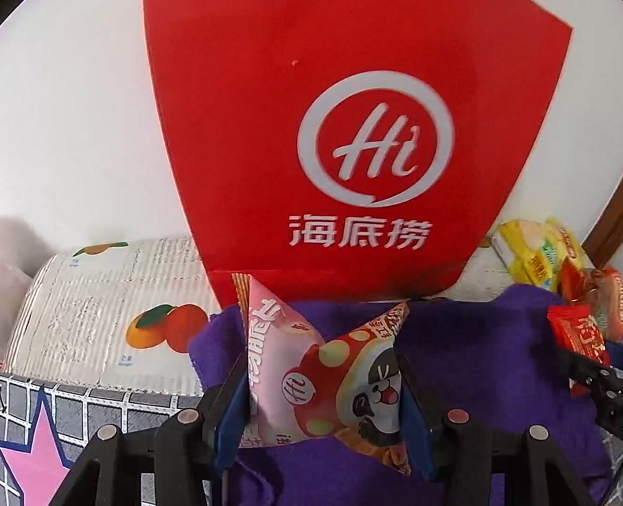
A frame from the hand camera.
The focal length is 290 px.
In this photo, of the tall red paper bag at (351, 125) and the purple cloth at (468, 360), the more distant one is the purple cloth.
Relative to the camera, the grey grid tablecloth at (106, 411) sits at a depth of 16.1 centimeters.
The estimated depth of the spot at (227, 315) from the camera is 20.0 centimeters.
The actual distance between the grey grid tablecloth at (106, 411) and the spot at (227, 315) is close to 13.5 centimeters.
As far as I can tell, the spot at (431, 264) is 21.9 centimeters from the camera.
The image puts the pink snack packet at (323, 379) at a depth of 9.0 centimeters.
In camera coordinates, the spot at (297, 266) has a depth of 21.4 centimeters.
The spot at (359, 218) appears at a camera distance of 18.2 centimeters.
